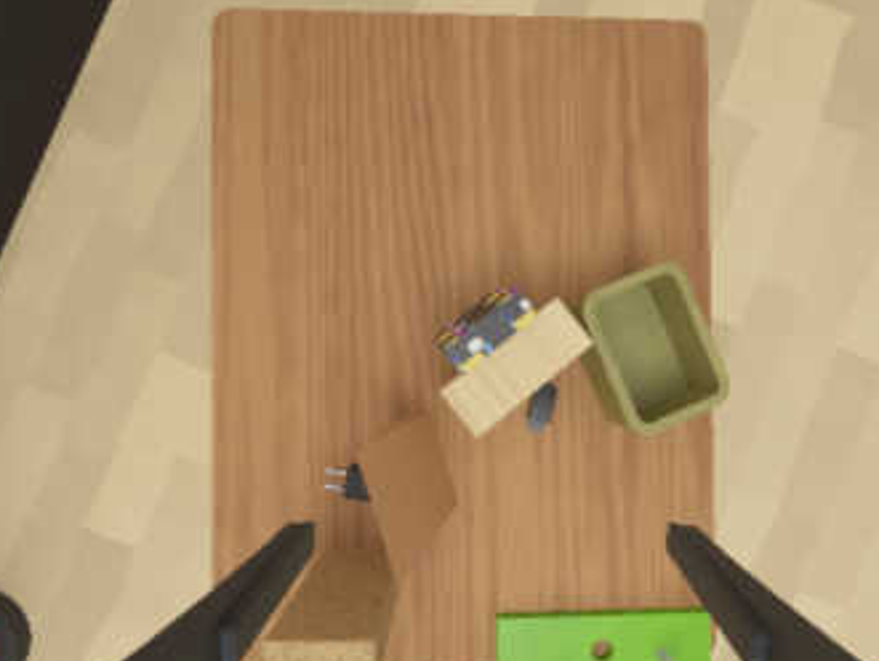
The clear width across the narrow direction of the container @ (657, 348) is 0.071 metres.
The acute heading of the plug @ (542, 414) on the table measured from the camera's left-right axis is 73°.
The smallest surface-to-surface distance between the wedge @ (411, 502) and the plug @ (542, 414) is 0.077 metres.
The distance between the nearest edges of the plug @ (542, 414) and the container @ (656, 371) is 0.031 metres.
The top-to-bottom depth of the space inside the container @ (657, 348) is 0.059 metres.
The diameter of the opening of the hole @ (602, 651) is 0.020 metres.
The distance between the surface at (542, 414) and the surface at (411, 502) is 0.152 metres.
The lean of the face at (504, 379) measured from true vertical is 90°.
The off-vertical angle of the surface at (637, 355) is 90°.
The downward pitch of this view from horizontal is 86°.
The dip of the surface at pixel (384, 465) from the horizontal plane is 75°.
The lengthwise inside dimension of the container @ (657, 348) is 0.104 metres.
